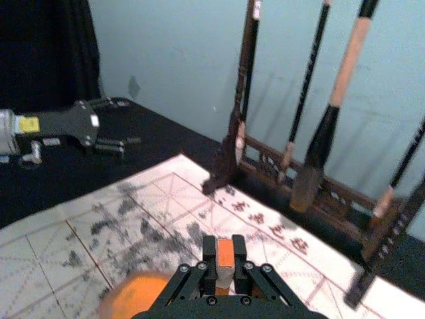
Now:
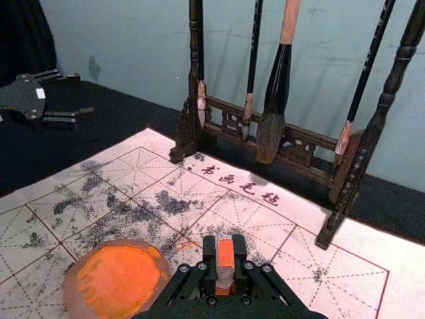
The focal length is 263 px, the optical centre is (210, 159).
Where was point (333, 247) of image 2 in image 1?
[363, 309]
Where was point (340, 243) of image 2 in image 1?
[371, 305]
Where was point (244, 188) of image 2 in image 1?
[273, 230]
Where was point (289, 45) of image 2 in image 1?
[338, 108]
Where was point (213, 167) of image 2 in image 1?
[243, 203]
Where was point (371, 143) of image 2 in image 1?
[412, 211]
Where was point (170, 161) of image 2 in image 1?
[202, 192]
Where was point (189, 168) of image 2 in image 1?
[220, 201]
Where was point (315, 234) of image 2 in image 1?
[345, 292]
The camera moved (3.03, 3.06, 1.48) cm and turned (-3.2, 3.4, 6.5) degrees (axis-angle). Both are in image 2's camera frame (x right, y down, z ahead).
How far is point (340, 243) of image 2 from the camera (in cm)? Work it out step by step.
Same point in image 1: (371, 305)
Lens distortion: small
Corrected for the turn = (371, 305) rotated by (3.2, -3.4, -6.5) degrees = (360, 265)
Shift in y = 265 - 243 = 22 px
Pixels from centre = 265 - 159 = 106 px
Depth = (focal length · move down - pixels from centre · move ahead) / shift = (263 · 3.06 - 106 · 1.48) / 22 = (804.78 - 156.88) / 22 = 647.9 / 22 = 29.4 cm
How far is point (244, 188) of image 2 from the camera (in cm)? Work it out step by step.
Same point in image 1: (273, 230)
Lens distortion: small
Corrected for the turn = (273, 230) rotated by (3.2, -3.4, -6.5) degrees = (263, 207)
Shift in x = 263 - 244 = 19 px
Pixels from centre = 263 - 210 = 53 px
Depth = (focal length · move right - pixels from centre · move ahead) / shift = (263 · 3.03 - 53 · 1.48) / 19 = (796.89 - 78.44) / 19 = 718.45 / 19 = 37.8 cm
